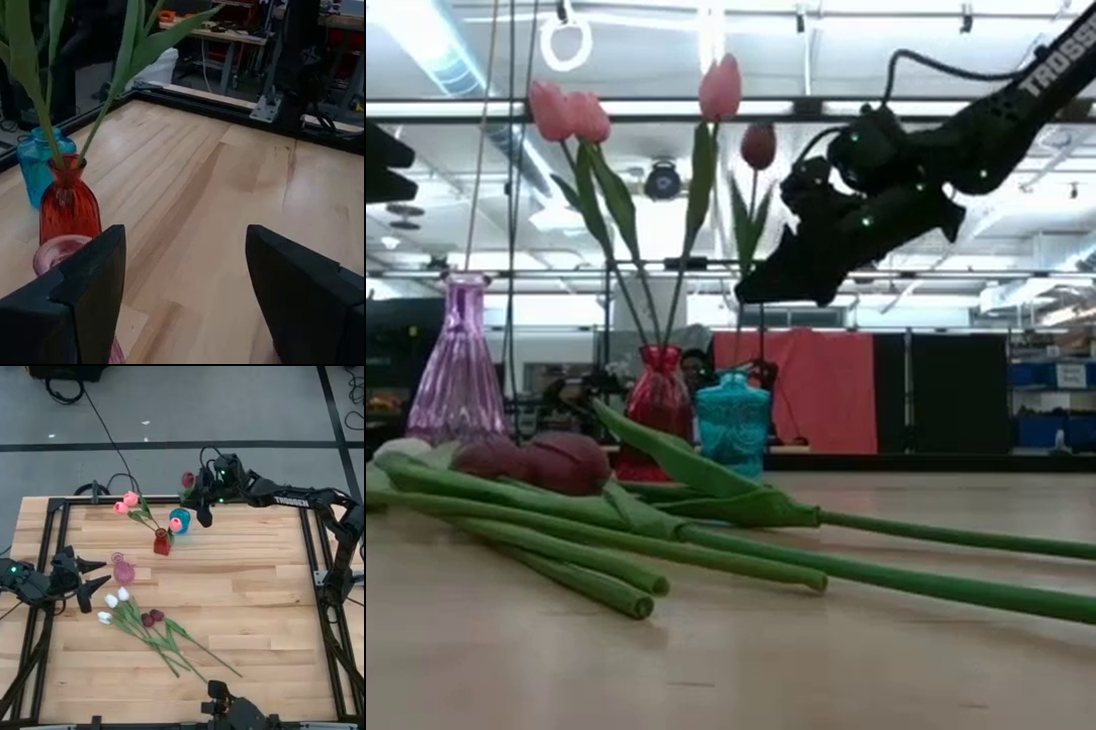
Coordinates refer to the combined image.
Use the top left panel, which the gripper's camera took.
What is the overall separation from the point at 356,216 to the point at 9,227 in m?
0.47

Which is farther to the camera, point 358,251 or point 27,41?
point 358,251

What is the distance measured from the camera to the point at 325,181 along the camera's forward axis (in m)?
0.58

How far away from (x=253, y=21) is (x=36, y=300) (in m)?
3.45

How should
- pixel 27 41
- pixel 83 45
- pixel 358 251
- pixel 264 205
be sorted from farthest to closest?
pixel 264 205 → pixel 358 251 → pixel 83 45 → pixel 27 41

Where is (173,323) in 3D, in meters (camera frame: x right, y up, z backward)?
(-0.008, -0.131, -0.300)

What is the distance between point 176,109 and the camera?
792 millimetres

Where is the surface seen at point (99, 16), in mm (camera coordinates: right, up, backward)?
(-88, 176, -344)

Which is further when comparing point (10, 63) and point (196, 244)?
point (196, 244)

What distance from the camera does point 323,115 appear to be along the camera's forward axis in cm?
74.4

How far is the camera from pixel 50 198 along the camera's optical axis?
0.32m

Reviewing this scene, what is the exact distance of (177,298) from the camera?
0.33 metres

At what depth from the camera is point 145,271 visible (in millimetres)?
348

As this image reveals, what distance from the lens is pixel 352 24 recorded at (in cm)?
234.9

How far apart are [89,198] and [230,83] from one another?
3.29 meters

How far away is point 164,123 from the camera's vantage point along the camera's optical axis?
709 mm

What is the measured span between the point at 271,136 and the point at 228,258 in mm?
404

